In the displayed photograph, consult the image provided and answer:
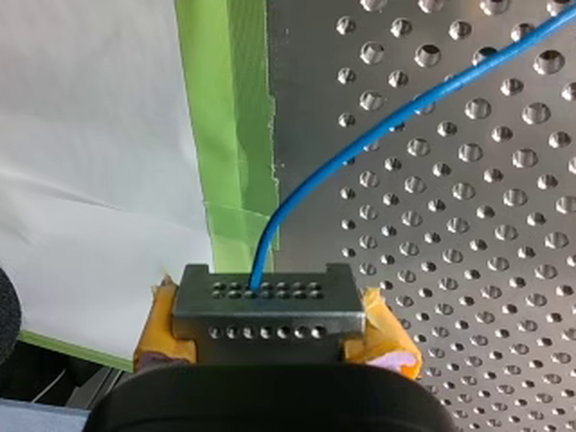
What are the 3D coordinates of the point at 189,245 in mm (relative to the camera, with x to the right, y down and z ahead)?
(-61, 19, 334)

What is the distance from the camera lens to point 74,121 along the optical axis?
30.4cm

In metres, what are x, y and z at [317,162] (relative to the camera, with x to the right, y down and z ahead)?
(0.014, -0.025, 0.255)

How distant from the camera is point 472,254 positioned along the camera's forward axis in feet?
0.860

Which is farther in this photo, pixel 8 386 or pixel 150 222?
pixel 8 386

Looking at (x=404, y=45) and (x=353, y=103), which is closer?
(x=404, y=45)

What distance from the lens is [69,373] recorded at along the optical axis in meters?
0.941

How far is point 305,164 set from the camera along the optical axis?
259 mm

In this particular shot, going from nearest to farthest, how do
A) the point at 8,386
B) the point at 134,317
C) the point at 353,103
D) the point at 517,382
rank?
the point at 353,103
the point at 517,382
the point at 134,317
the point at 8,386

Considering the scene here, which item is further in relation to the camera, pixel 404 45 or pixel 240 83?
pixel 240 83

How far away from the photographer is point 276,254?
31.0 centimetres

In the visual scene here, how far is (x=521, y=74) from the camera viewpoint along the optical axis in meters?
0.199

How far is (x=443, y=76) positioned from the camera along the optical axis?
0.209 metres

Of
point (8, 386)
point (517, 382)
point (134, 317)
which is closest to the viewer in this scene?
point (517, 382)

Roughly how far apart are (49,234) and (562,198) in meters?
0.338

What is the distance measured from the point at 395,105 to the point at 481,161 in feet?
0.139

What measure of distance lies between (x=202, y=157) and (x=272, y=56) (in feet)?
0.241

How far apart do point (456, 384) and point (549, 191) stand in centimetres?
15.6

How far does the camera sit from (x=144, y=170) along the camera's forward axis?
30.5 cm

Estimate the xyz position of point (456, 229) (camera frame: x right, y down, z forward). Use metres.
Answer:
(0.078, 0.006, 0.257)

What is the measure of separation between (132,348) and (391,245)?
0.284 metres

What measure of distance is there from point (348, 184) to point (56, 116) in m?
0.174

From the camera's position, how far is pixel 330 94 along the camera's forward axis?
0.751ft
